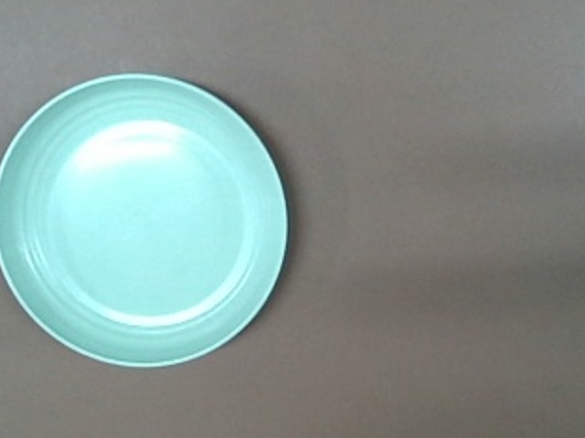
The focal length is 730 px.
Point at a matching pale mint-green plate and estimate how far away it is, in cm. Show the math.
Position in the image: (142, 224)
Opposite edges: (140, 76), (140, 365)
Size in the image = 365 - 76 = 289 px
Actual size ~ 19.8 cm
Depth = focal length * actual size / size in the image = 730 * 19.8 / 289 = 50.0 cm
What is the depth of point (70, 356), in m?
0.531
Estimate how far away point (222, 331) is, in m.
0.504
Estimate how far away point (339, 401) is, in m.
0.535
